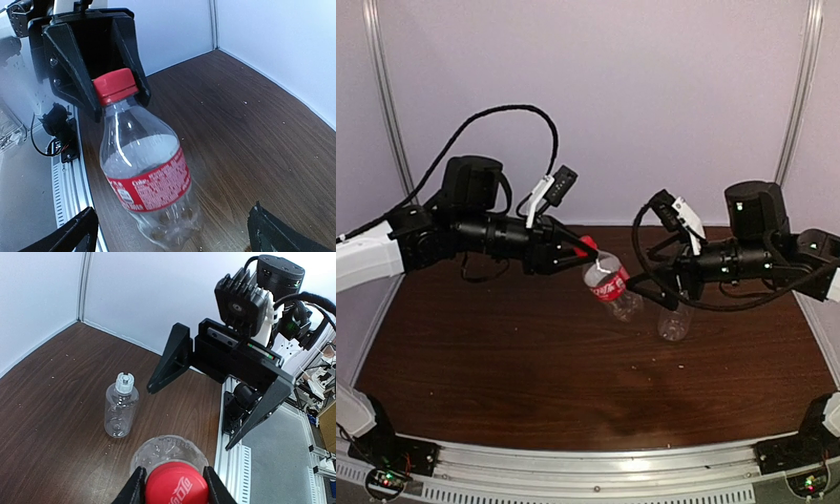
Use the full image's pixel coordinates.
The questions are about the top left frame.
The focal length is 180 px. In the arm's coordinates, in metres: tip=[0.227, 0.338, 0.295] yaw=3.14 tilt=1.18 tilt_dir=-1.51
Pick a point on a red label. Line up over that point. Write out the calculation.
Red label: at (149, 174)
Spot straight below the gripper: (196, 248)
Gap right in the picture ≈ -0.013 m
Gap up in the picture ≈ 0.028 m
Picture right, in the arm's axes = (cos(yaw), sin(yaw)) = (cos(3.14), sin(3.14)) = (-1.000, 0.002)
Picture up, in the arm's axes = (-sin(yaw), cos(yaw)) = (-0.002, -1.000)
Move = gap right × picture right + gap up × picture up = -0.013 × (-1.000, 0.002) + 0.028 × (-0.002, -1.000) = (0.013, -0.028) m
Goal = tip + move = (0.227, 0.338) + (0.013, -0.028) = (0.240, 0.310) m
Distance to move = √(0.013² + (-0.028)²) = 0.031 m
Lined up before the move (within 0.02 m)? 0.031 ≥ 0.02, so no
